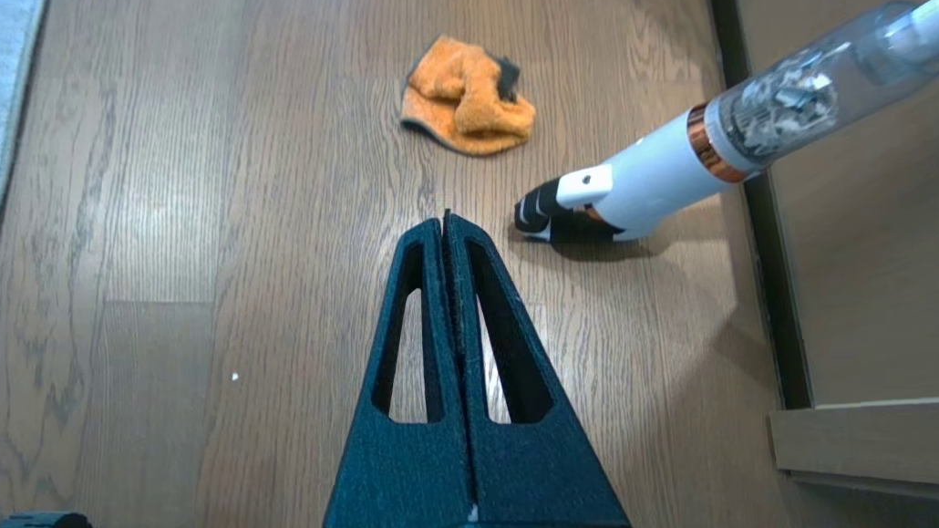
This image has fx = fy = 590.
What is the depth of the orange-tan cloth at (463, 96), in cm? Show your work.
True size ≈ 17.0 cm
Edge pixels: (412, 72), (532, 130)
Apparent size = √((532 − 412)² + (130 − 72)²) = 133 px
Distance = focal length × true size / apparent size = 590 × 17.0 / 133 = 75.4 cm
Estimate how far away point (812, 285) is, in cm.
60.0
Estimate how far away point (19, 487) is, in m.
0.621
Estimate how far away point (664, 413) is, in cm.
63.4
